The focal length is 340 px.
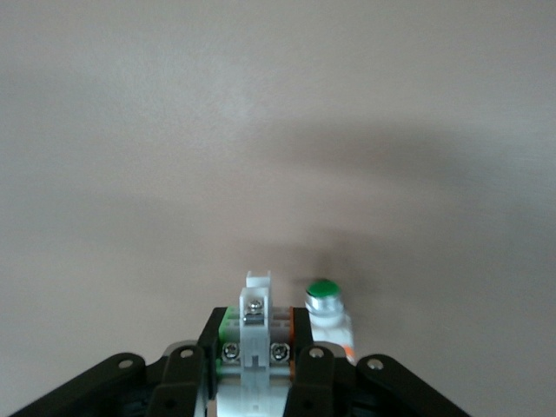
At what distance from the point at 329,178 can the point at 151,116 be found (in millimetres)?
145

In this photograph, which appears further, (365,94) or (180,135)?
(180,135)

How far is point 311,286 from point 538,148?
19.2 cm

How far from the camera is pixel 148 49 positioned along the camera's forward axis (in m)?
0.246

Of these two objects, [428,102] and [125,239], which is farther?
[125,239]

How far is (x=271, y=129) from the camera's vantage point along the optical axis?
25.1 centimetres

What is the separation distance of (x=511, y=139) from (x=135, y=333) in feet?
1.138

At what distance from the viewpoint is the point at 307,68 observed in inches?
9.37

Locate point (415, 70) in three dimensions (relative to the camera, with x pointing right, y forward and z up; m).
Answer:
(0.093, 0.231, 0.098)

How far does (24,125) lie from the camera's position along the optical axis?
0.270m

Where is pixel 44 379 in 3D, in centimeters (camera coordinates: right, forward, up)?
(-23.6, 33.4, -16.7)

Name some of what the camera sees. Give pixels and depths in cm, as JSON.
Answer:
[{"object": "small white switch block", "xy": [257, 327], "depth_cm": 13.1}]

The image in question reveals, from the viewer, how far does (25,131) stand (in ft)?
0.889

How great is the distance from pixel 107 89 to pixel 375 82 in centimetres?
20.1

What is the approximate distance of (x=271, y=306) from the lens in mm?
152

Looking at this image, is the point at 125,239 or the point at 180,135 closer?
the point at 180,135

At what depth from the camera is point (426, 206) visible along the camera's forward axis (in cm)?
25.4

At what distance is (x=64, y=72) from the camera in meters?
0.256
